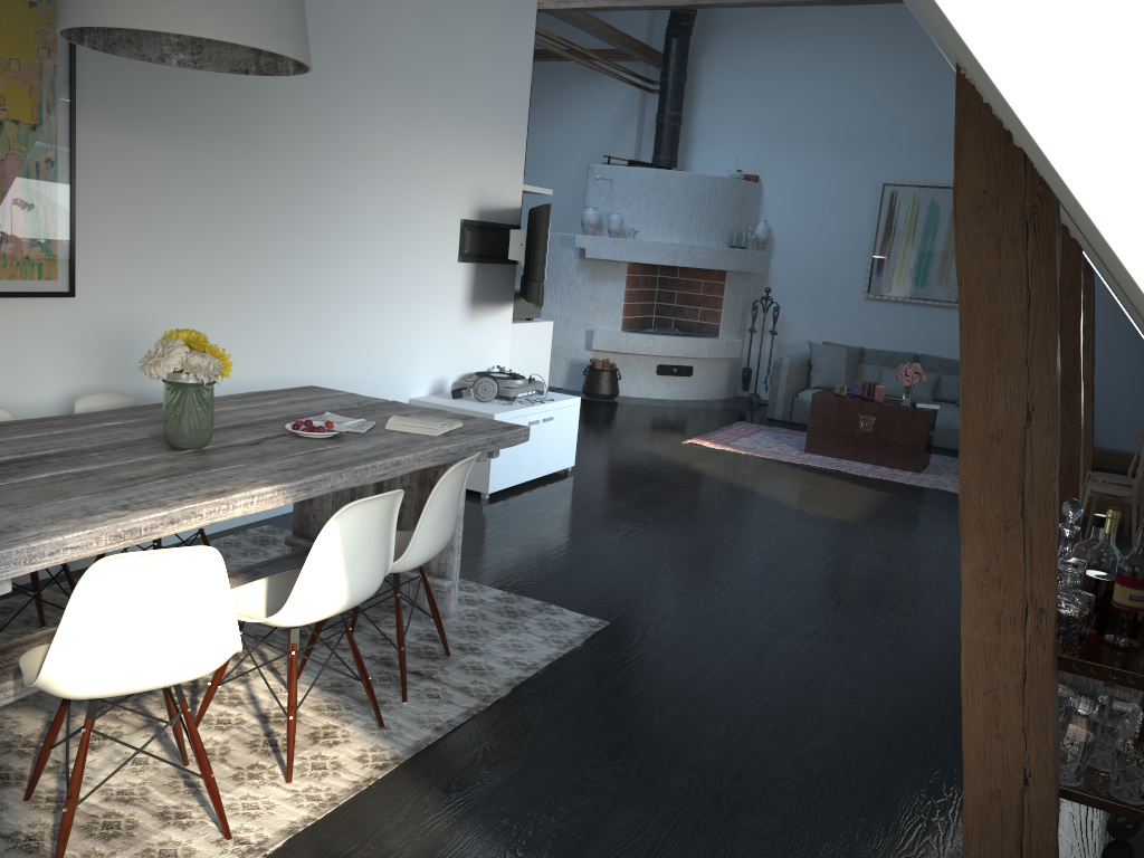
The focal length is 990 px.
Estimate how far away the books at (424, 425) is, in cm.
369.3
